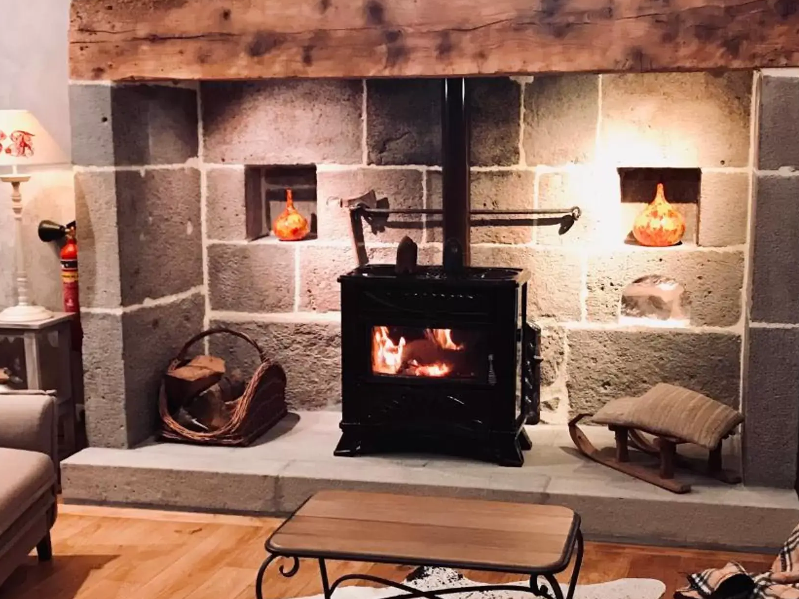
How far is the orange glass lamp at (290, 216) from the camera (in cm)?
487.1
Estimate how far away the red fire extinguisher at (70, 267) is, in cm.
471.9
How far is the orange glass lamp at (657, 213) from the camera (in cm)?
444.1
